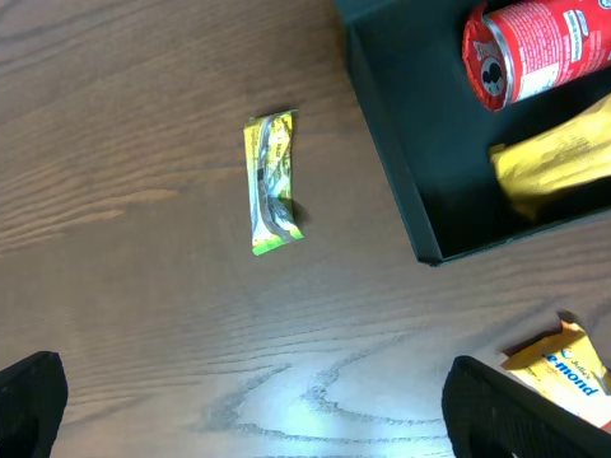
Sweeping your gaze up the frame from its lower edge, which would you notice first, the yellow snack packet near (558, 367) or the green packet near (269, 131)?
the yellow snack packet
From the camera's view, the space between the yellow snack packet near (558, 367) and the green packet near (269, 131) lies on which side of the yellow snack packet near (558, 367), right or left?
left
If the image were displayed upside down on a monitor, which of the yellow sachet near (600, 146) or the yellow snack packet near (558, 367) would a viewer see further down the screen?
the yellow sachet
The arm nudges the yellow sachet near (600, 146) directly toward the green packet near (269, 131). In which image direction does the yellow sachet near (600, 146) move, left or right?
left
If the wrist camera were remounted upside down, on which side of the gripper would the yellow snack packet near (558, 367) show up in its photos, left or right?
left
